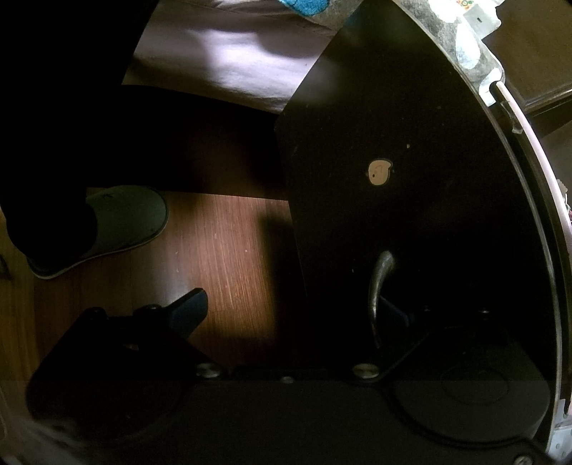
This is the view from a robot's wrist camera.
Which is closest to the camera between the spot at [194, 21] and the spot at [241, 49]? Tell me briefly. Looks like the spot at [194, 21].
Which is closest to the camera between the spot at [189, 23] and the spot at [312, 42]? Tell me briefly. Looks like the spot at [189, 23].
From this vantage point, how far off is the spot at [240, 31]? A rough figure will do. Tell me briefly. Estimated at 22 centimeters.
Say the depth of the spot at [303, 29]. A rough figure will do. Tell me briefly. Roughly 23 centimeters.
